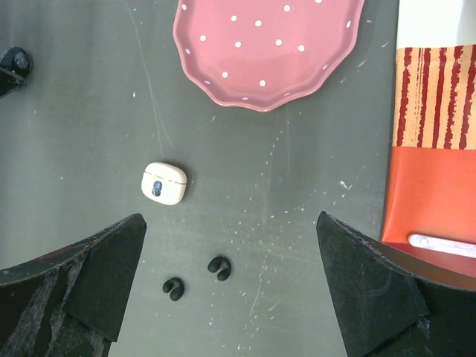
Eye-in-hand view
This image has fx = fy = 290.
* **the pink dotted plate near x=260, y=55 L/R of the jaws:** right
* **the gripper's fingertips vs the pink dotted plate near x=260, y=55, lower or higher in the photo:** lower
